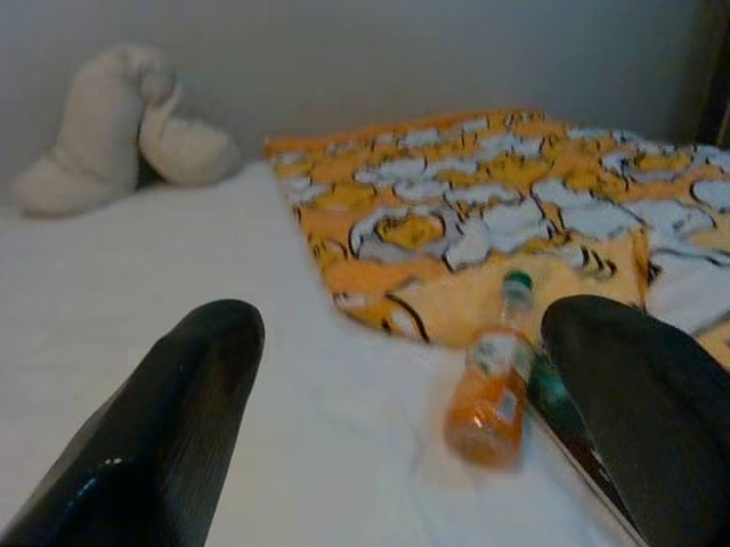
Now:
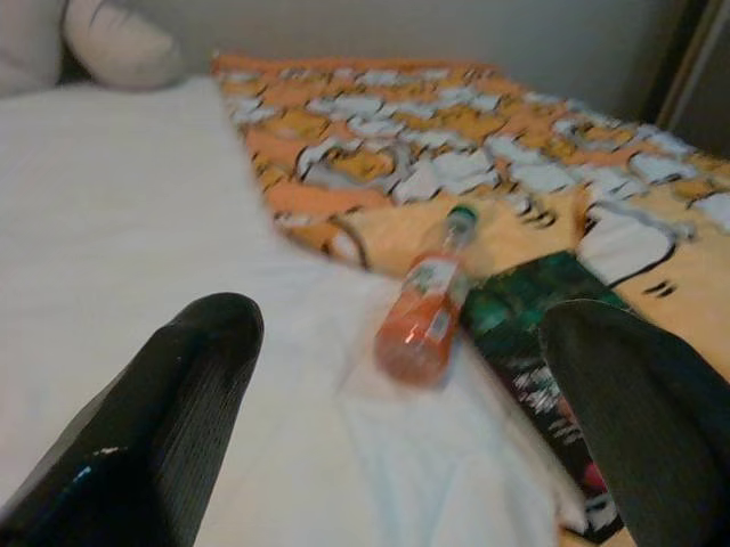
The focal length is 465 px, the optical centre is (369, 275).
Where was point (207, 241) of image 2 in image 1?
[273, 328]
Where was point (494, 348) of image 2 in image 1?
[565, 422]
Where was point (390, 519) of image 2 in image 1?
out of view
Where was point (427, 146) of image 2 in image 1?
[474, 203]
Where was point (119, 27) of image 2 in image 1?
[182, 134]
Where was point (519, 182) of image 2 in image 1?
[572, 231]
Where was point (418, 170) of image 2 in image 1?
[467, 230]
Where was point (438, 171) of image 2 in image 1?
[488, 229]
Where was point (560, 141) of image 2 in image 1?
[612, 178]
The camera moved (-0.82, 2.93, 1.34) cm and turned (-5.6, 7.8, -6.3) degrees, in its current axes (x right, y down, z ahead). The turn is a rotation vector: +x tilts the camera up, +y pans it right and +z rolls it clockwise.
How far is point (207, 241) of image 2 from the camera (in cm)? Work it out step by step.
Same point in image 1: (273, 328)
Lens distortion: small
With the camera's turn undone = (273, 328) rotated by (5.6, -7.8, 6.3) degrees = (202, 269)
Shift in y = 269 - 241 = 28 px
Pixels from centre = 269 - 275 = -6 px
Depth = (focal length * move down - pixels from centre * move ahead) / shift = (465 * 2.93 - (-6) * 1.34) / 28 = (1362.45 - (-8.04)) / 28 = 1370.49 / 28 = 48.9 cm
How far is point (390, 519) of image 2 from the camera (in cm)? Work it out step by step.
Same point in image 1: out of view, so can't triangulate
Depth: about 26.1 cm
